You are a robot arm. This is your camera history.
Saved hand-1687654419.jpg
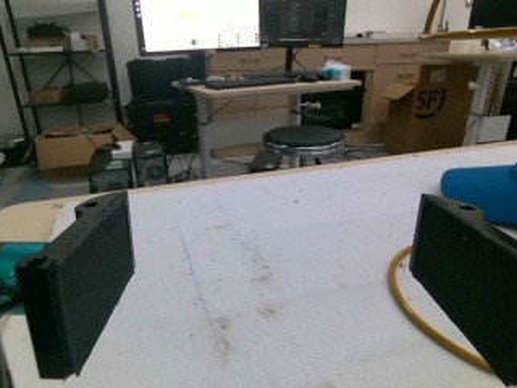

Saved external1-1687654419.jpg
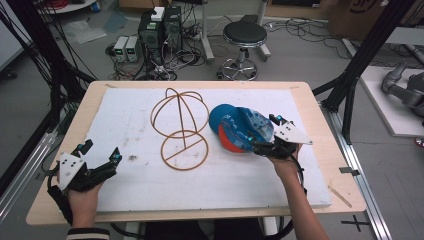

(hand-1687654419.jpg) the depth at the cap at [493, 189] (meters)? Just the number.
0.37
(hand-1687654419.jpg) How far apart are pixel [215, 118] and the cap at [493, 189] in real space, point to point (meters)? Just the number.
2.33
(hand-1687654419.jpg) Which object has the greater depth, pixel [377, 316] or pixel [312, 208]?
pixel [312, 208]
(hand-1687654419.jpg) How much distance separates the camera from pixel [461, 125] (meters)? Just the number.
2.69
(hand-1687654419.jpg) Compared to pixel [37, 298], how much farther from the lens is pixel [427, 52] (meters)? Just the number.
2.83
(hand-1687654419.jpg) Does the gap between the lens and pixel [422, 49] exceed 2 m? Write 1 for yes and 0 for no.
1
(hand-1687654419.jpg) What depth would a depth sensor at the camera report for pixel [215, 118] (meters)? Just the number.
2.57
